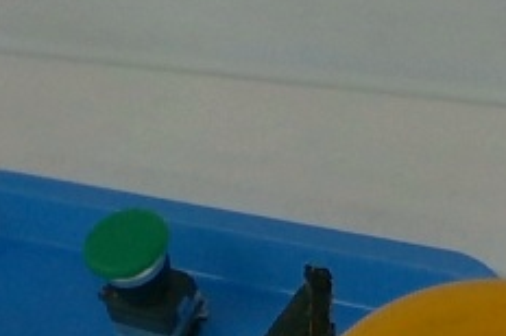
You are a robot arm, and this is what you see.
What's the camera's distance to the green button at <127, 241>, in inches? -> 15.0 inches from the camera.
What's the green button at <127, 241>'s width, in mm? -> I'd put it at 36 millimetres.
